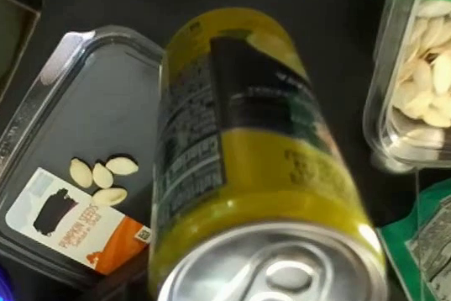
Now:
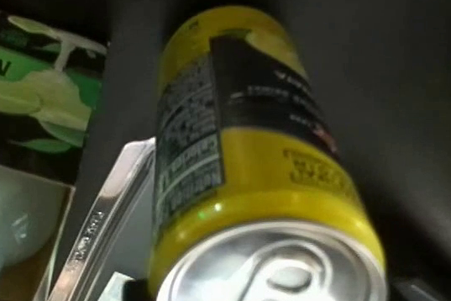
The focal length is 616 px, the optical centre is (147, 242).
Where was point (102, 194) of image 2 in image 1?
[39, 79]
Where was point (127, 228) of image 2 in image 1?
[56, 118]
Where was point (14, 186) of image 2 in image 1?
out of view
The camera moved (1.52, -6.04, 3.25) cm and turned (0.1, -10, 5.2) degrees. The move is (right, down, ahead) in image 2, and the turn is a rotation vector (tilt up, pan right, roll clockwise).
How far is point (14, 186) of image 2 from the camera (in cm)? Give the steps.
Same point in image 1: out of view, so can't triangulate
Depth ~ 19.3 cm
